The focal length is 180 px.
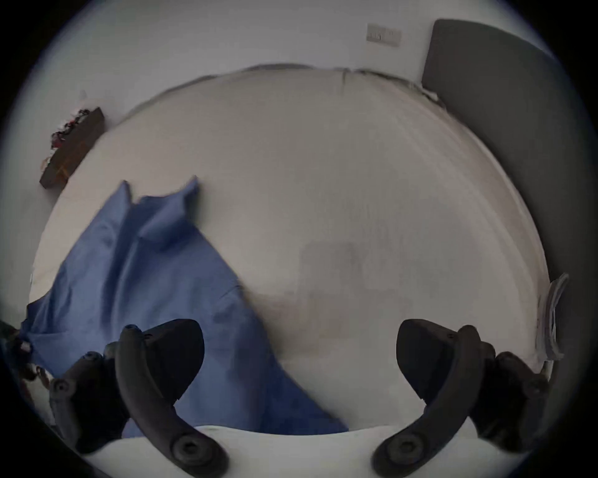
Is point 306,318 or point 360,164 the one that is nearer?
point 306,318

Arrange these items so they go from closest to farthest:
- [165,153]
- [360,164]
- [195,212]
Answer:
[195,212]
[360,164]
[165,153]

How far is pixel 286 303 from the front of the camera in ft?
0.427

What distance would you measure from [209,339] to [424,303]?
0.183 m

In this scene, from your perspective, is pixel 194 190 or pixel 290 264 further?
pixel 194 190

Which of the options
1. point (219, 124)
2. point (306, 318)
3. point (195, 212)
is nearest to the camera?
point (306, 318)

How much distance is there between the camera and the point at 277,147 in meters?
0.221

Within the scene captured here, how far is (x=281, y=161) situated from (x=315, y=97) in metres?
0.267

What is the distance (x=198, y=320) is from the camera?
12.1cm

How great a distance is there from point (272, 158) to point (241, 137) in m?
0.085

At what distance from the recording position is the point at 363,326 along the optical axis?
120 mm

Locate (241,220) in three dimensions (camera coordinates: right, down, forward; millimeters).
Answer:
(-56, -19, 166)

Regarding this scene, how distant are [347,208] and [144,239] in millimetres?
217

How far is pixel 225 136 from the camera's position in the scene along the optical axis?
9.62 inches

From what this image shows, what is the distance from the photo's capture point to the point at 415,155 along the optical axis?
220 mm

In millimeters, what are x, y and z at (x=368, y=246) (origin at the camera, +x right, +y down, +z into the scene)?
(63, 6, 152)

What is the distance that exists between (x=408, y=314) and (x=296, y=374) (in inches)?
3.99

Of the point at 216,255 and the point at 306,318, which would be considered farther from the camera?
the point at 216,255

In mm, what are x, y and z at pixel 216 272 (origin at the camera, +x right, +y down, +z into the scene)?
(-71, 28, 141)

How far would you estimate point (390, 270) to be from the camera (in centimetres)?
14.0

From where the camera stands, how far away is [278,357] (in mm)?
111

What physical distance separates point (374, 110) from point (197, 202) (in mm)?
390

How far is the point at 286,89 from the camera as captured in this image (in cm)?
35.9
